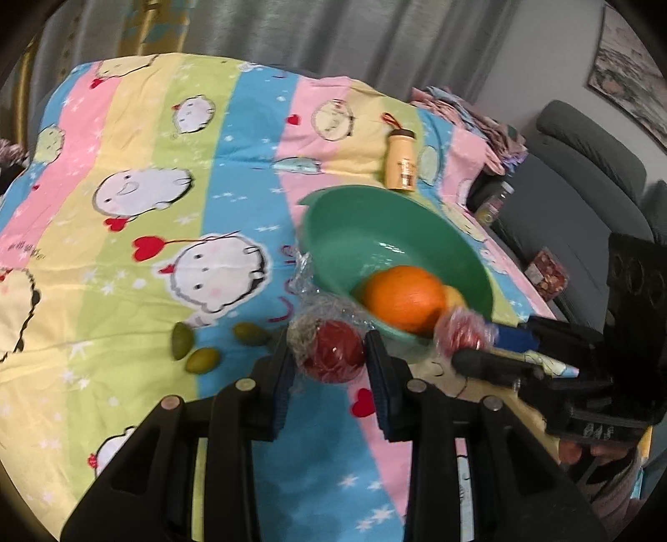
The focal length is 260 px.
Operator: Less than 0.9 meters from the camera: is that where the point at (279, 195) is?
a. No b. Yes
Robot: b
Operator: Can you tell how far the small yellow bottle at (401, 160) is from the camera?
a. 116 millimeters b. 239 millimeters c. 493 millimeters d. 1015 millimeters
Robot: c
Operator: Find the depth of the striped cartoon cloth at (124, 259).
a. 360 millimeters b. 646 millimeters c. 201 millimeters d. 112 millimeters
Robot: c
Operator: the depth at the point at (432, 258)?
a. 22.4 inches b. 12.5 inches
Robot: b
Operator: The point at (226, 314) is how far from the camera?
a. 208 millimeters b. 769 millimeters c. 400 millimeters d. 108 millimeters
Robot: a
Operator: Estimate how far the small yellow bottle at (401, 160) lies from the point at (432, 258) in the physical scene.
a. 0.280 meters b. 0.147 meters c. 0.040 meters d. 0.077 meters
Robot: a
